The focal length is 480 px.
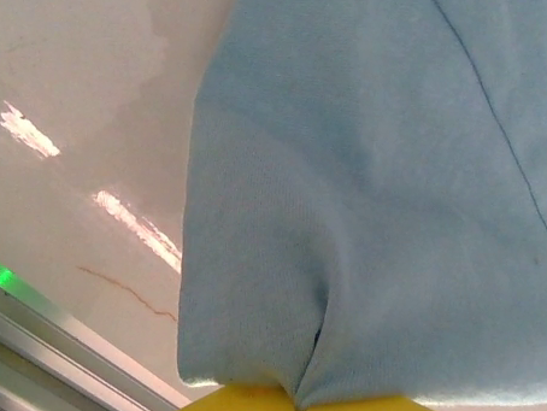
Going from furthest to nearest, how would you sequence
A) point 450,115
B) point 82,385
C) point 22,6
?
point 82,385 → point 450,115 → point 22,6

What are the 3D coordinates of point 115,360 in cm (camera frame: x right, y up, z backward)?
(-6.1, -6.0, -18.3)

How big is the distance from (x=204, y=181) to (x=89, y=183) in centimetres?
3.7

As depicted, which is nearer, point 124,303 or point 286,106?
point 286,106

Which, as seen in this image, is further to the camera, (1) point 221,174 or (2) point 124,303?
(2) point 124,303

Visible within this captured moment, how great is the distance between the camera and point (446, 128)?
145 mm

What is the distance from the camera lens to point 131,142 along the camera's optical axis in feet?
0.448

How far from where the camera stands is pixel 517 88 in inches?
5.67

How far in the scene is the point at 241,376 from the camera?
85 mm

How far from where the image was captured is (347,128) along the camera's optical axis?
0.454 feet

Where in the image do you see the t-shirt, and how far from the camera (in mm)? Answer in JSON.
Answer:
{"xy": [416, 141], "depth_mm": 144}

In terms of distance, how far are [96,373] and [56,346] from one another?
0.062 feet

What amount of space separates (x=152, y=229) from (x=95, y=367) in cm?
7.3

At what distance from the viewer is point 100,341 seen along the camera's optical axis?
0.178 meters

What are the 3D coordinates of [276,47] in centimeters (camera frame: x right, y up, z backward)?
(0.1, 4.3, -13.1)

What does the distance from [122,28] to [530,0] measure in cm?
11.7

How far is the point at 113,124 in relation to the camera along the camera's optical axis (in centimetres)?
13.4

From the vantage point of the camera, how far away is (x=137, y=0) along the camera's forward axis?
0.124 m
